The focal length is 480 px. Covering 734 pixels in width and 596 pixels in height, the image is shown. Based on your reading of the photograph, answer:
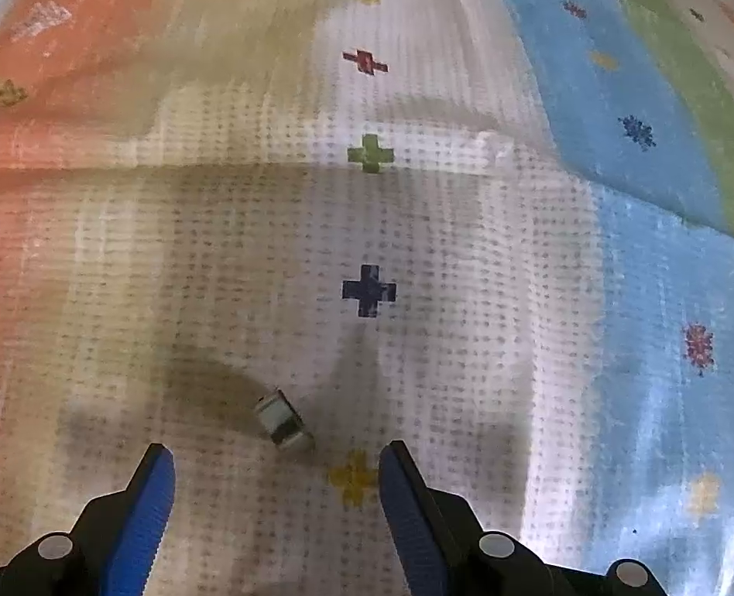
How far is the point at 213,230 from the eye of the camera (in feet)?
0.48

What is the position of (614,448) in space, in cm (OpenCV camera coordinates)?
(8.4, 4.6, 13.7)

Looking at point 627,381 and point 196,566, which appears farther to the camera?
point 627,381

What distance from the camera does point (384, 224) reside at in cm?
15.5

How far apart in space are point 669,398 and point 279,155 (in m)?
0.17

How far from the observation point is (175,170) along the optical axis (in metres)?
0.15

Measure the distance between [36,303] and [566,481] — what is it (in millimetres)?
183

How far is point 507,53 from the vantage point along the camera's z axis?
0.21 meters

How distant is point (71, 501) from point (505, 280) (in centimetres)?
15.1

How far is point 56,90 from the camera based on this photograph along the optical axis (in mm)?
171

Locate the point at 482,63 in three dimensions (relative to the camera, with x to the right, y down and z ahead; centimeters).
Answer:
(5.8, -10.9, 20.1)

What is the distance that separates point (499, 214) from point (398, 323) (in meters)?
0.06

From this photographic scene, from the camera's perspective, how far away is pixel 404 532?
0.09 metres

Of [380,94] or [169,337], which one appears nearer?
[169,337]

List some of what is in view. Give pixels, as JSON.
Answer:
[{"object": "silver ring", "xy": [282, 423]}]

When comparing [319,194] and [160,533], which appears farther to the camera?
[319,194]

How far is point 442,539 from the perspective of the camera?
79 mm

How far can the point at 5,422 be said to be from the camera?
0.380 ft
